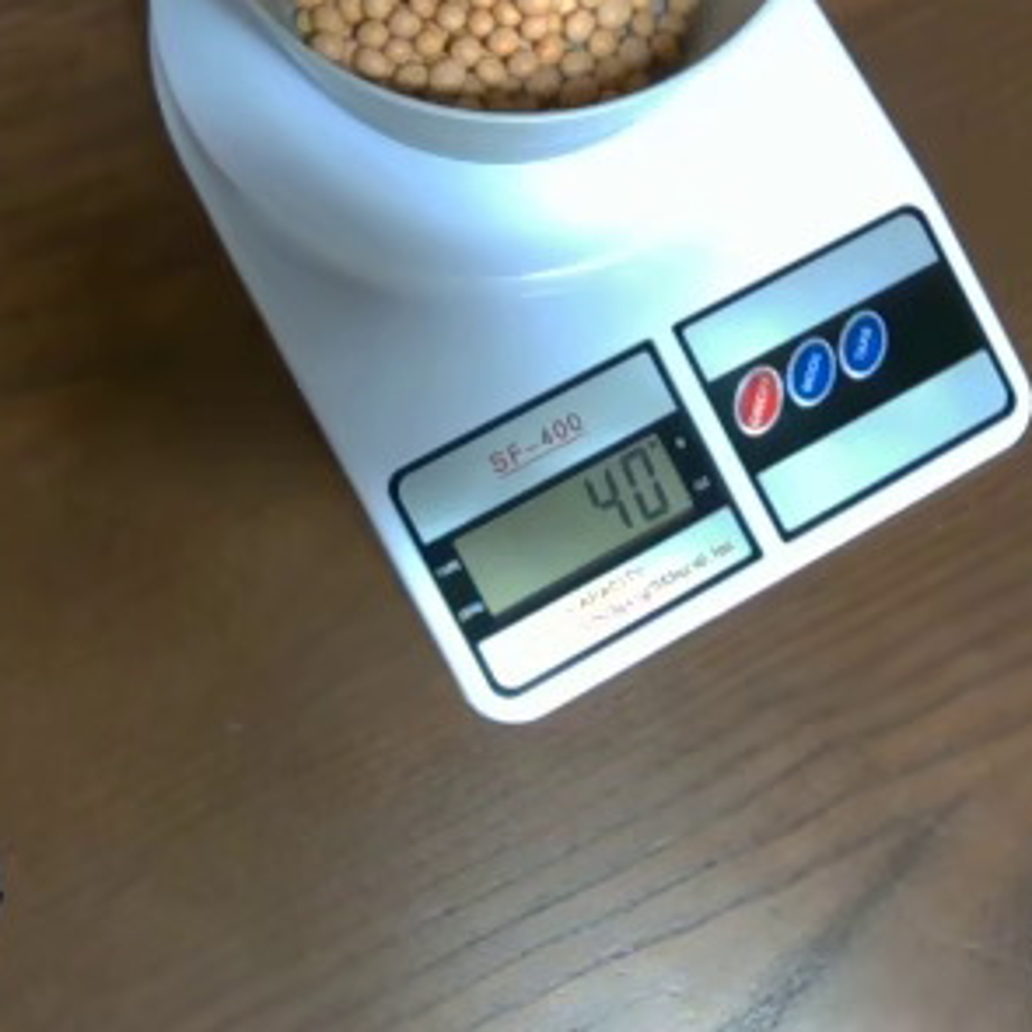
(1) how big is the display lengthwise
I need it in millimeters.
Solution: ~50 millimetres
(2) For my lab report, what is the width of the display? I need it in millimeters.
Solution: ~19 millimetres
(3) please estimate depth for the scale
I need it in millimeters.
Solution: ~256 millimetres
